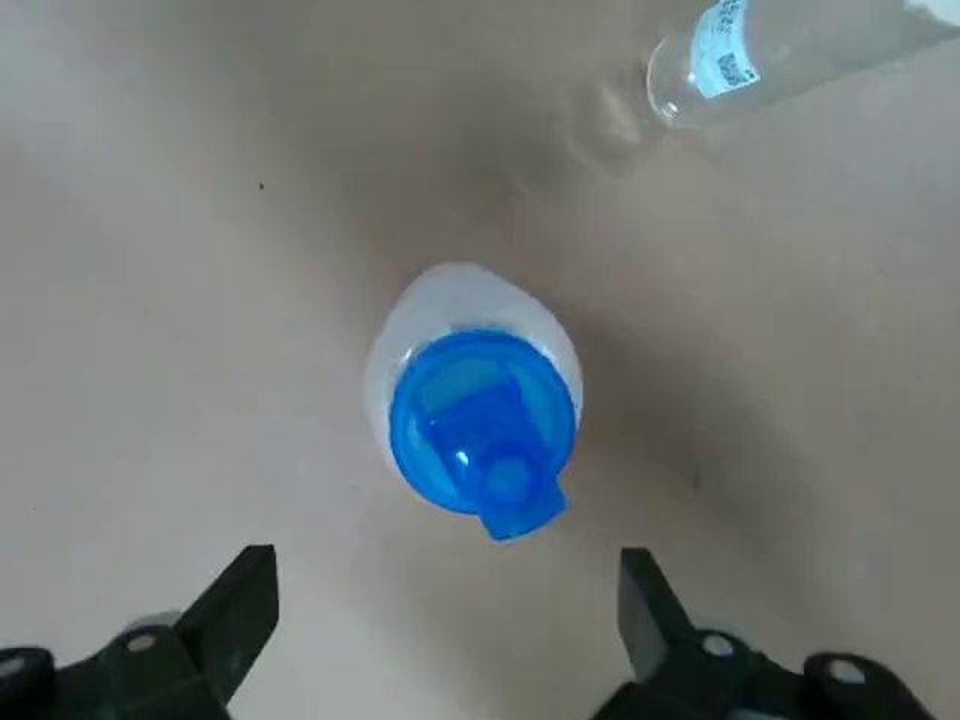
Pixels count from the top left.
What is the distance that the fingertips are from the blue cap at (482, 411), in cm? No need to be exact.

5 centimeters

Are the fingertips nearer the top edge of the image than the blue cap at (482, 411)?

no

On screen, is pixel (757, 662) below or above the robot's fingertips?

below

